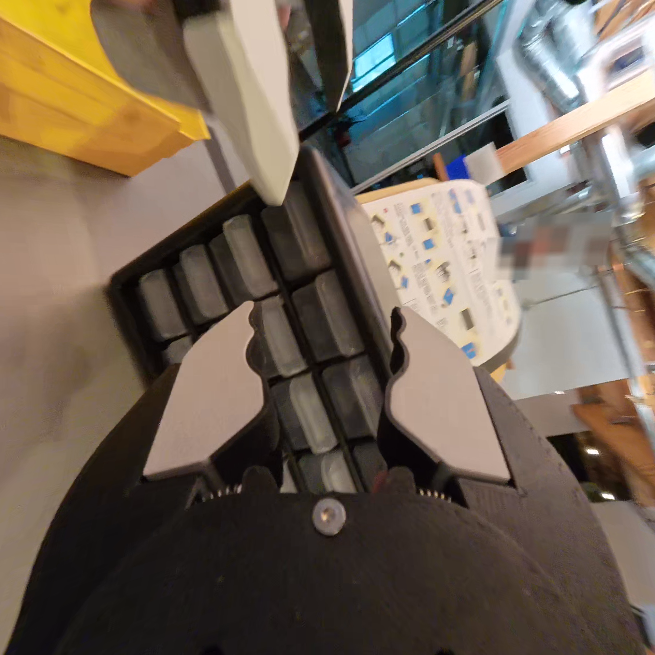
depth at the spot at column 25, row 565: 154 mm
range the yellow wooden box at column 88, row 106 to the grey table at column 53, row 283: 136 mm
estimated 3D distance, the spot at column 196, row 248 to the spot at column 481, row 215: 490 mm
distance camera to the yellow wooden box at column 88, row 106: 206 mm
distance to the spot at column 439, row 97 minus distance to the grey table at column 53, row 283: 4337 mm
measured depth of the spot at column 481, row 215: 492 mm
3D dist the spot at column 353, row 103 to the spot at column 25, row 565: 1930 mm
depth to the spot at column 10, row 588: 147 mm
